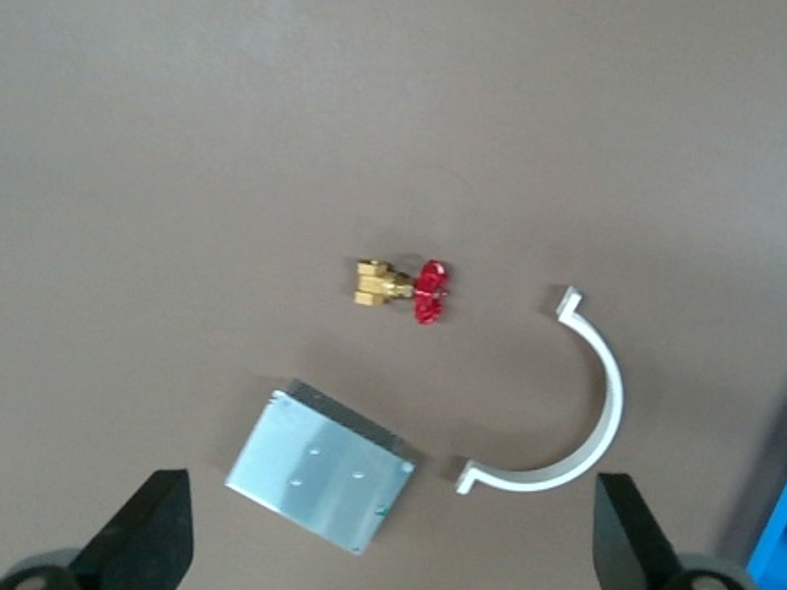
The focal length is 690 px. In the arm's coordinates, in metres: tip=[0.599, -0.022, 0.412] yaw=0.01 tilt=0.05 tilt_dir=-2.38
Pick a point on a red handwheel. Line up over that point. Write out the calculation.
Red handwheel: pixel (432, 283)
Going straight down, the gripper lands at: (440, 270)
Gap right in the picture ≈ -0.007 m
Gap up in the picture ≈ -0.009 m
Picture right, in the arm's axes = (cos(yaw), sin(yaw)) = (cos(0.01), sin(0.01)) = (1.000, 0.010)
Picture up, in the arm's axes = (-sin(yaw), cos(yaw)) = (-0.010, 1.000)
Move = gap right × picture right + gap up × picture up = -0.007 × (1.000, 0.010) + (-0.009) × (-0.010, 1.000) = (-0.007, -0.009) m
Goal = tip + move = (0.599, -0.022) + (-0.007, -0.009) = (0.592, -0.031) m
Length of the move = √((-0.007)² + (-0.009)²) = 0.011 m
Lined up to begin with (within 0.02 m)? 0.011 < 0.02, so yes
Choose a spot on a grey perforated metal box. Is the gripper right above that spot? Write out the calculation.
Grey perforated metal box: pixel (320, 465)
Going straight down, the gripper lands at: (440, 270)
Gap right in the picture ≈ -0.103 m
Gap up in the picture ≈ -0.163 m
Picture right, in the arm's axes = (cos(yaw), sin(yaw)) = (cos(0.01), sin(0.01)) = (1.000, 0.010)
Picture up, in the arm's axes = (-sin(yaw), cos(yaw)) = (-0.010, 1.000)
Move = gap right × picture right + gap up × picture up = -0.103 × (1.000, 0.010) + (-0.163) × (-0.010, 1.000) = (-0.101, -0.164) m
Goal = tip + move = (0.599, -0.022) + (-0.101, -0.164) = (0.498, -0.186) m
Length of the move = √((-0.101)² + (-0.164)²) = 0.193 m
Lined up (within 0.02 m)? 0.193 ≥ 0.02, so no
